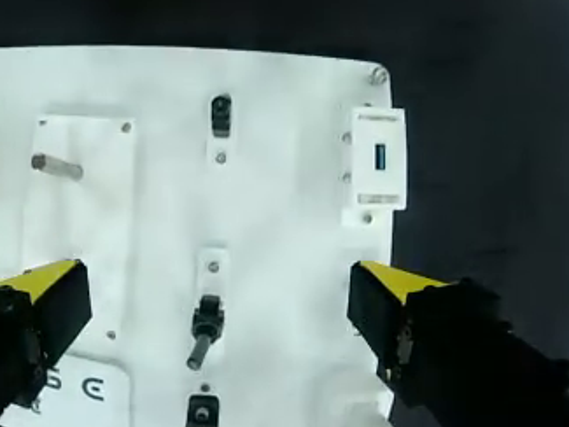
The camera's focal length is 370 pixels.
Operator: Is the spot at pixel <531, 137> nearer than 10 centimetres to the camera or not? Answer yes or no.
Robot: no
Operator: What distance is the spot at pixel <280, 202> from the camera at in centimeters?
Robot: 18.8
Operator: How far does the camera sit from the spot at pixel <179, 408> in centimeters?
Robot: 18.1
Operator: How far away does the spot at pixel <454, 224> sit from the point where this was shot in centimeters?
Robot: 20.9
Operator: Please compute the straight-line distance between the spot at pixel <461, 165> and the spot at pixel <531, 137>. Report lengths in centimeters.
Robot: 7.1
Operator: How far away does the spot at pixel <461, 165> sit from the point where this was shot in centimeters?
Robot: 20.9
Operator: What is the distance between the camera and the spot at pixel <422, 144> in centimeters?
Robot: 20.6
